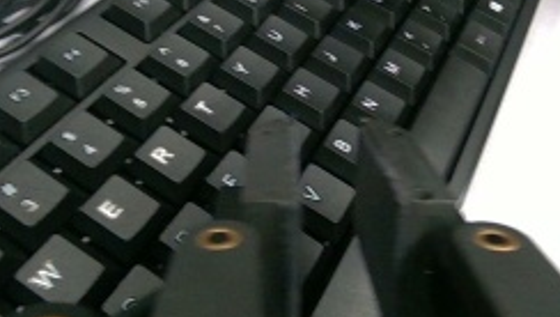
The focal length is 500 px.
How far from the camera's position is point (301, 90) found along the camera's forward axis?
145mm

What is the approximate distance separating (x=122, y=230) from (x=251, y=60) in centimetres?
6.3

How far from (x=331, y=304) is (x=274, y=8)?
0.330 feet

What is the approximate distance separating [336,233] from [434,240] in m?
0.05

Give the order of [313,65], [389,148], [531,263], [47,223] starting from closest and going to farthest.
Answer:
1. [531,263]
2. [389,148]
3. [47,223]
4. [313,65]

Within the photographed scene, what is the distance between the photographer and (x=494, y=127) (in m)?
0.18

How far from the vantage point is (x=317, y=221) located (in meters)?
0.12

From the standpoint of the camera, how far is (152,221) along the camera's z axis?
0.12 metres

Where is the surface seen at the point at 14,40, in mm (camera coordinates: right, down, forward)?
(-85, -38, 157)

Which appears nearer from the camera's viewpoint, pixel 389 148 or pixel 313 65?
pixel 389 148

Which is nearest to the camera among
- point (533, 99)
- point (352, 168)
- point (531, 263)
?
point (531, 263)

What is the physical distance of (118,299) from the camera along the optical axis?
0.11 meters

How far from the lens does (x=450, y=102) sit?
6.20 inches

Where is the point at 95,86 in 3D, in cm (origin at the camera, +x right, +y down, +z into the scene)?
(-5.1, -2.0, 13.7)

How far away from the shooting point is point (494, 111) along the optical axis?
6.48 inches

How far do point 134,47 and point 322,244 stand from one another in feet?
0.26

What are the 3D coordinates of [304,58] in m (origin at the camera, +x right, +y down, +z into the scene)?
(0.008, -0.032, 0.158)

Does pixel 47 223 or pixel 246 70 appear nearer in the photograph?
pixel 47 223

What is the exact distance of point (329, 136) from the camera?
0.453ft

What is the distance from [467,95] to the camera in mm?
161

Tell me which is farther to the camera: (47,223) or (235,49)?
(235,49)

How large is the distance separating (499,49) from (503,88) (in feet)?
0.05

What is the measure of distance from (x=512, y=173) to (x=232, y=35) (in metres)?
0.10
